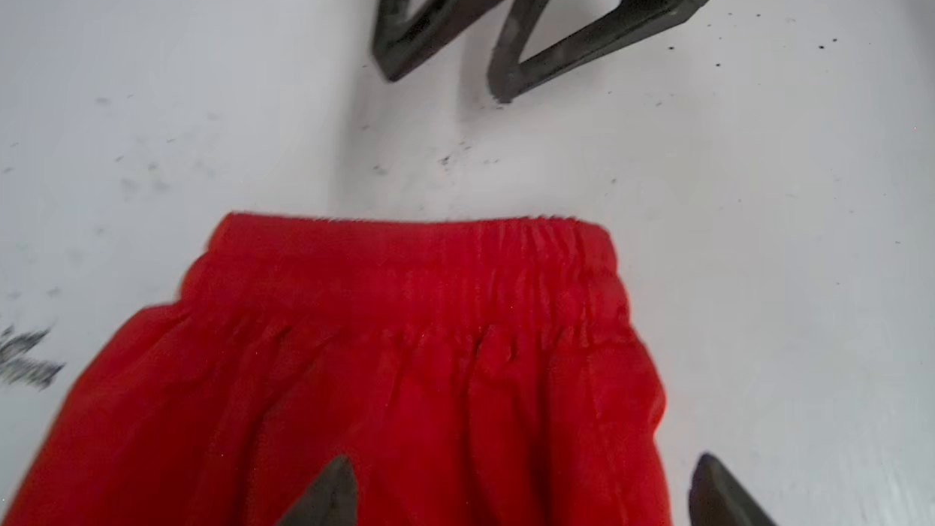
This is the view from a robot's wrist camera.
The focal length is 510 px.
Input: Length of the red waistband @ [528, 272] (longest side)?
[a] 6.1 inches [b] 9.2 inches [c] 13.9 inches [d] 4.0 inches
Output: a
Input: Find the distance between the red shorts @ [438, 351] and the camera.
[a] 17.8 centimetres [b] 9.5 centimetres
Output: a
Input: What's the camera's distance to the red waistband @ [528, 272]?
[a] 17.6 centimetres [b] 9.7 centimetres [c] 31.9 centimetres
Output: a
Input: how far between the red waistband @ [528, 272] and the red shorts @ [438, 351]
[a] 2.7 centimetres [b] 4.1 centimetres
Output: b
